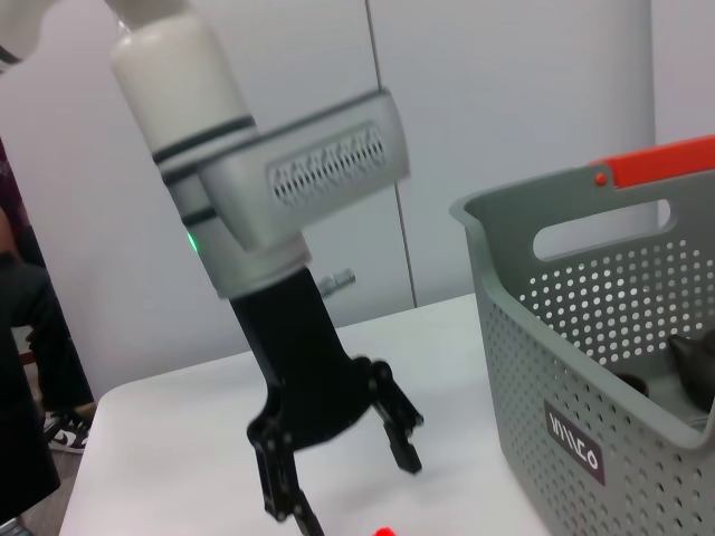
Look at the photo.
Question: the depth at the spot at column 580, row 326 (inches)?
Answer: 20.4 inches.

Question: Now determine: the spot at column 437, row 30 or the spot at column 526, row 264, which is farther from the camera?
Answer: The spot at column 437, row 30.

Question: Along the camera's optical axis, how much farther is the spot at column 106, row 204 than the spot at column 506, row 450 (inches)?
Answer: 10.2 inches.

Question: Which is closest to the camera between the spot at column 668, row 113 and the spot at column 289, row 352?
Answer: The spot at column 289, row 352.

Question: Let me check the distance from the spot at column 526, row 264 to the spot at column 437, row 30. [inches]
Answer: 14.2 inches.

